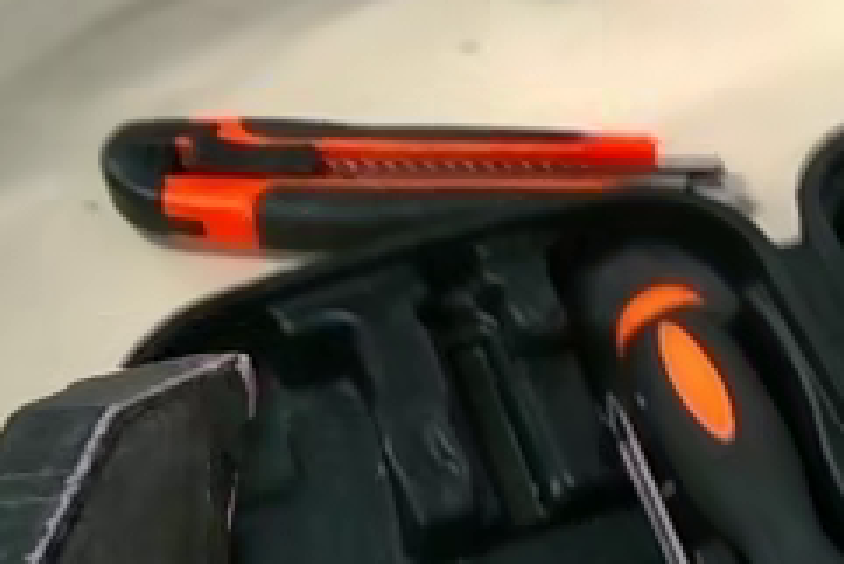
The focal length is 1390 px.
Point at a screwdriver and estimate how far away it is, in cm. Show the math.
Location: (698, 401)
Edges: (713, 525), (808, 480)
Span in the image = √((808 - 713)² + (525 - 480)²) = 105 px
Real span ≈ 1.9 cm
Depth = focal length × real span / span in the image = 1390 × 1.9 / 105 = 25.2 cm
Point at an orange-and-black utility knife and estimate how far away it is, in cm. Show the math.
Location: (239, 183)
Edges: (110, 185), (723, 185)
Span in the image = 723 - 110 = 613 px
Real span ≈ 14.3 cm
Depth = focal length × real span / span in the image = 1390 × 14.3 / 613 = 32.4 cm
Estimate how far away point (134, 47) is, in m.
0.38
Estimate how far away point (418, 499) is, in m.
0.26
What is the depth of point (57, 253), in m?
0.33
